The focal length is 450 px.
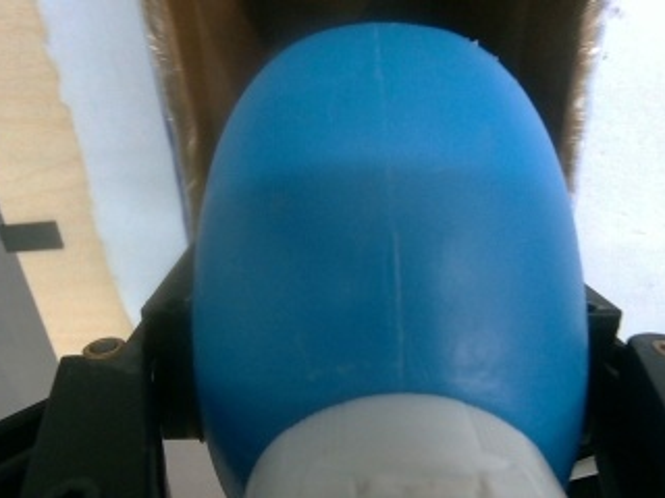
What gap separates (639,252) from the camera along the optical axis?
293mm

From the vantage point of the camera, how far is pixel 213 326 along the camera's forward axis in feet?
0.226

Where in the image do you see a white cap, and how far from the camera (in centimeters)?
[393, 457], 5.2 centimeters

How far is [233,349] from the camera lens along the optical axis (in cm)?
6.6

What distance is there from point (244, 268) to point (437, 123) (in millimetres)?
36

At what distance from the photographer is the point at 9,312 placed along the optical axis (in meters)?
1.112

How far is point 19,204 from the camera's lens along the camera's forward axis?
12.27 inches

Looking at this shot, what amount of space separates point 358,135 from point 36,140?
12.18 inches

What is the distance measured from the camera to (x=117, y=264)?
1.016 feet

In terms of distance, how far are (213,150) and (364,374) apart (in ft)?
0.240

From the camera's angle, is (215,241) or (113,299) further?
(113,299)

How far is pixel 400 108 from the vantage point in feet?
0.225

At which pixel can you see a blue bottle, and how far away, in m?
(387,270), 0.063 m

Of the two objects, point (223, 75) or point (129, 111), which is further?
point (129, 111)

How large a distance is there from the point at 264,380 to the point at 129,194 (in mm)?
262

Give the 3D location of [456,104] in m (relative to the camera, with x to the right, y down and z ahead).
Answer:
(0.019, -0.022, 0.070)

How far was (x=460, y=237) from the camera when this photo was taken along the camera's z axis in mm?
64

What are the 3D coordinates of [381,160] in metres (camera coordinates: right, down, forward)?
(0.007, -0.013, 0.066)

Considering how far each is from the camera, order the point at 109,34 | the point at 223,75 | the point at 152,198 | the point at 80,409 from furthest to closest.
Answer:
the point at 152,198 → the point at 109,34 → the point at 223,75 → the point at 80,409
